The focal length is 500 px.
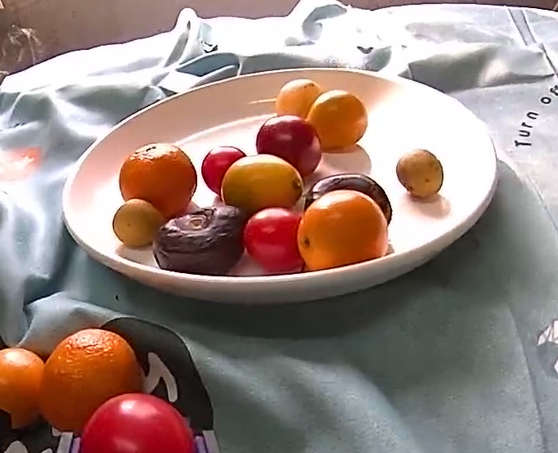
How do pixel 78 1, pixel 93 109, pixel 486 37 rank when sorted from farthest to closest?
pixel 78 1, pixel 486 37, pixel 93 109

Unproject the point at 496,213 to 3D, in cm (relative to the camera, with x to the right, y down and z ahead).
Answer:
(11.9, -1.1, 25.6)

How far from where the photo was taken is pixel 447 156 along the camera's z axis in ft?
0.964

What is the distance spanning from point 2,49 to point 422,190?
128.7 centimetres

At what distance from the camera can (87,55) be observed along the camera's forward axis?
2.291 ft

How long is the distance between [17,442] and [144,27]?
1124mm

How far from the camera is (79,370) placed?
0.166 meters

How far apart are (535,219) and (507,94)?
0.168 m

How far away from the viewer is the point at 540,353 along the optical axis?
0.186 meters

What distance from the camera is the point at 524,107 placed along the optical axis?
1.159 feet

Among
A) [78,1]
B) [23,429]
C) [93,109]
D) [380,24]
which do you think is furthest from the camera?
[78,1]

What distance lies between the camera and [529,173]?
281mm

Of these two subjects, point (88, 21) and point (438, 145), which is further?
point (88, 21)

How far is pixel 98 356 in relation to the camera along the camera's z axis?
0.171 m

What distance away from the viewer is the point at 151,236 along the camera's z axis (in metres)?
0.261

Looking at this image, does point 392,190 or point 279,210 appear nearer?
point 279,210

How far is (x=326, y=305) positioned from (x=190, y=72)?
13.12 inches

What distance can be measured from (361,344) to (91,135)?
28.1 centimetres

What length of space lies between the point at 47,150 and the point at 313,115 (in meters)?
0.221

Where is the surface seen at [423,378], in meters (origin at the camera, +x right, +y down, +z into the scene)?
(0.060, 0.056, 0.189)

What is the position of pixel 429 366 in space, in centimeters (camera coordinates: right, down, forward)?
(6.3, 5.3, 19.3)

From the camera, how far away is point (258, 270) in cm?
23.6
